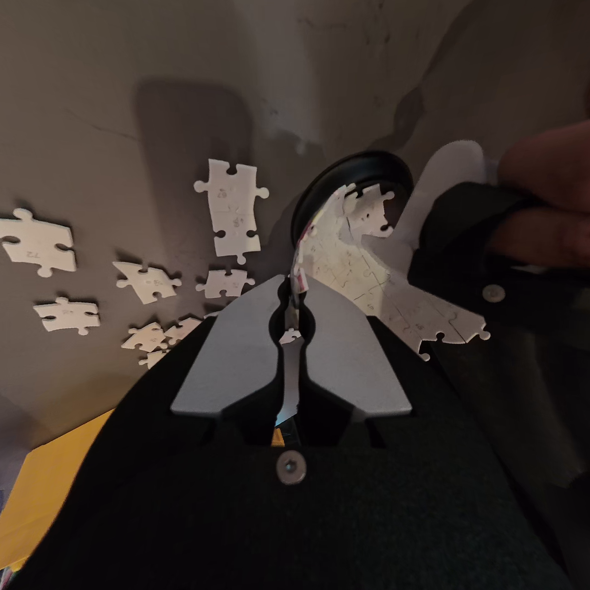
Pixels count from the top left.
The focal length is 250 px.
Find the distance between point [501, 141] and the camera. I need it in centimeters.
16.4 cm, roughly.

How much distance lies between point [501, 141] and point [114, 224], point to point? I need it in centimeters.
Just about 24.3 cm.

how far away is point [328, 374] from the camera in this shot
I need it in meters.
Close to 0.072 m.

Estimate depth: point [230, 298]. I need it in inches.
About 7.8 in from the camera.

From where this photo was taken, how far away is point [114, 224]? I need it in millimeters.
Around 130 mm.

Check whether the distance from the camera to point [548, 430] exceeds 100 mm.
Yes.

